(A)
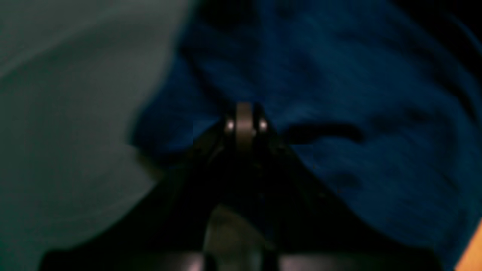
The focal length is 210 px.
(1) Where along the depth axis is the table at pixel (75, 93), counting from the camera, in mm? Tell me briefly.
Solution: Depth: 156 mm.
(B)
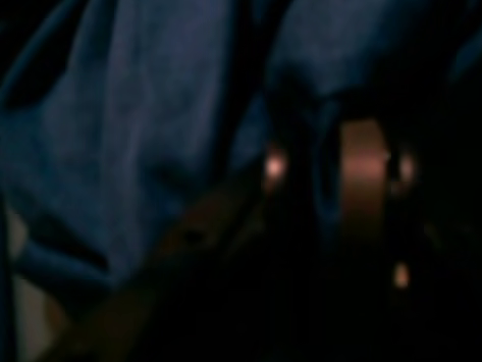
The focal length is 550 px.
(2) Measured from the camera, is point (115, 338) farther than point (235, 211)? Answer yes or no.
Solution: no
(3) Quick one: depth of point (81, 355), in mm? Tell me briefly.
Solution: Looks like 68 mm.
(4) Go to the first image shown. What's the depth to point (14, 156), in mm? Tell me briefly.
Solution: 164 mm, roughly.
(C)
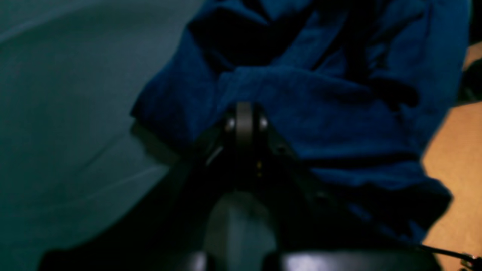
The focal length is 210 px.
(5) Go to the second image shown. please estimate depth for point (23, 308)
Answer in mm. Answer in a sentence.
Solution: I'd estimate 207 mm.
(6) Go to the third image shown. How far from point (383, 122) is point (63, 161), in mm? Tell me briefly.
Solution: Roughly 227 mm in a straight line.
